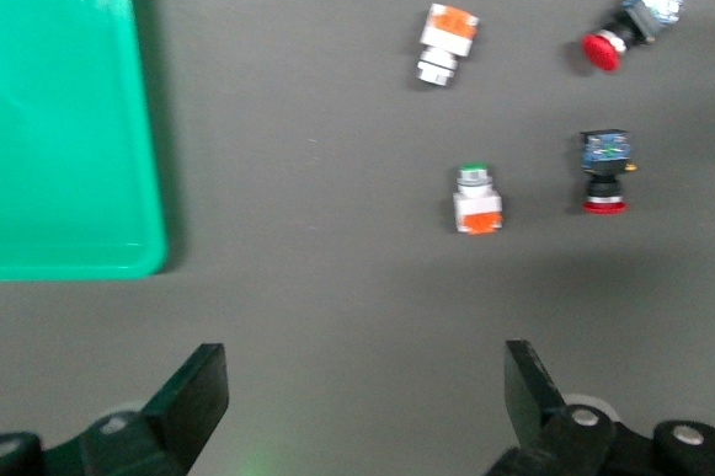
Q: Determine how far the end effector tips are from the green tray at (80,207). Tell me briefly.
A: The green tray at (80,207) is located 42.3 cm from the end effector's fingertips.
